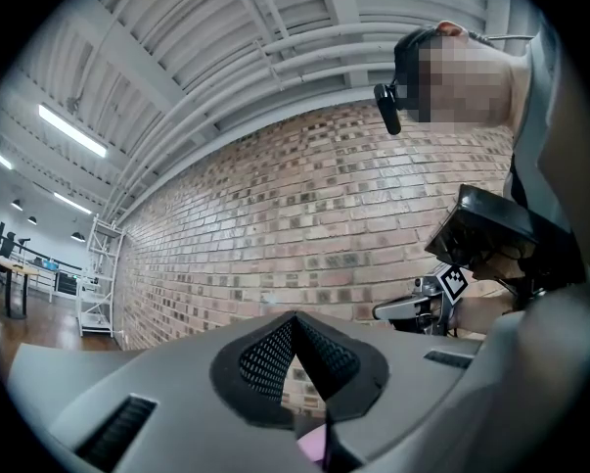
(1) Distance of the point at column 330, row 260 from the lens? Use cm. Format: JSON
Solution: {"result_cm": 53}
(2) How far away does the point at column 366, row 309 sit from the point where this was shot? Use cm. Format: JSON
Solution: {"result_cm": 44}
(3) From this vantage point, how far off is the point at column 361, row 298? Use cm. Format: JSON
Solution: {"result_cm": 45}
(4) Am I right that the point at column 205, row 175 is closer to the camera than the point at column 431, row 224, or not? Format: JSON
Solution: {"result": false}
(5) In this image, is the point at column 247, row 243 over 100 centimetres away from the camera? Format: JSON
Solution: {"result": false}
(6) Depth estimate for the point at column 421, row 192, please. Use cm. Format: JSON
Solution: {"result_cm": 48}
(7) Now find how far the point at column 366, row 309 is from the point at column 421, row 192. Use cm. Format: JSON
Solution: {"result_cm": 51}
